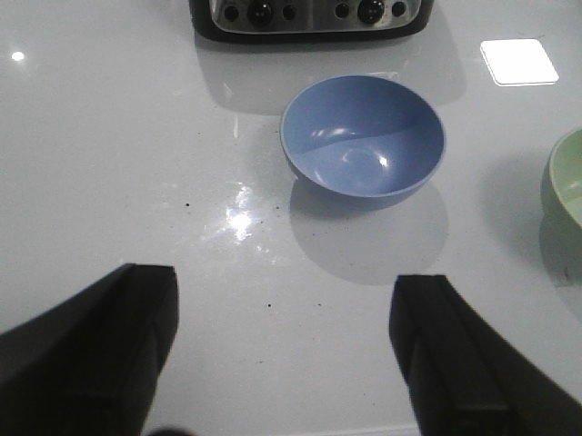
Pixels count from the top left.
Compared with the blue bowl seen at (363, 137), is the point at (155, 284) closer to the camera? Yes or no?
yes

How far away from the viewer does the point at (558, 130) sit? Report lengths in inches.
17.4 inches

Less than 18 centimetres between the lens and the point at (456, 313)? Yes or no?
yes

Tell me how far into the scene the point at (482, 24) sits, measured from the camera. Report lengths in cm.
54.3 centimetres

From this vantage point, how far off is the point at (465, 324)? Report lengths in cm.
8.9 centimetres

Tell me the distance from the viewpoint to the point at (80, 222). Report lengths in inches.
14.9 inches

